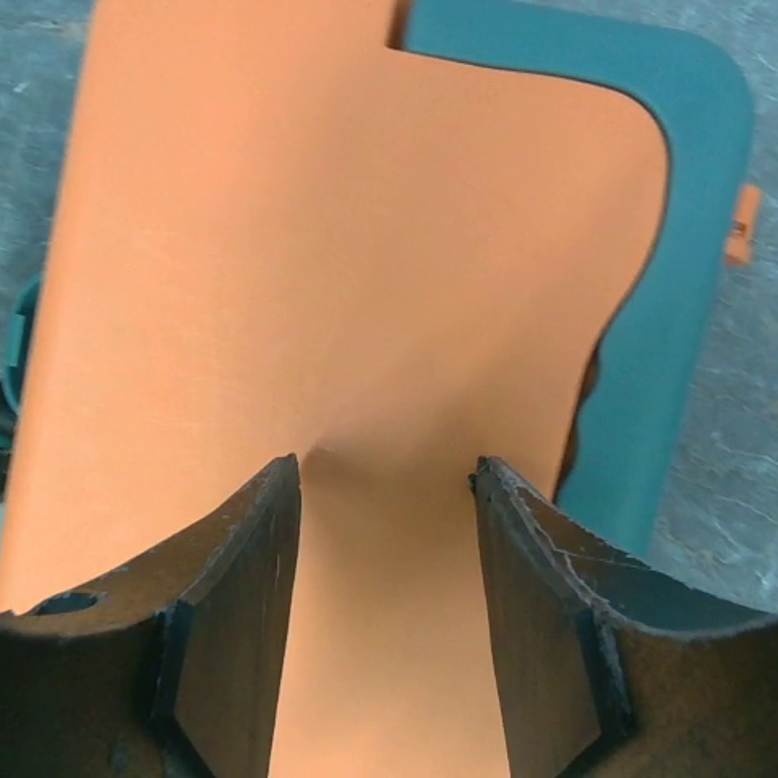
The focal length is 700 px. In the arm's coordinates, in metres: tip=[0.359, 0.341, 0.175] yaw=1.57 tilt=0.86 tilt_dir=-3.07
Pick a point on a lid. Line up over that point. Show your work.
Lid: at (359, 243)
Going straight down, the gripper lands at: (388, 466)
Gap right in the image ≈ -0.006 m
Gap up in the image ≈ 0.049 m
Image right, in the arm's axes = (cos(yaw), sin(yaw)) = (cos(1.57), sin(1.57)) = (0.001, 1.000)
Image up, in the arm's axes = (-sin(yaw), cos(yaw)) = (-1.000, 0.001)
Move = gap right * image right + gap up * image up = -0.006 * (0.001, 1.000) + 0.049 * (-1.000, 0.001) = (-0.049, -0.006) m
Target = tip + move = (0.359, 0.341) + (-0.049, -0.006) = (0.310, 0.335) m
Length of the move = sqrt((-0.049)^2 + (-0.006)^2) = 0.049 m
Lined up to begin with (within 0.02 m)? 0.049 >= 0.02, so no
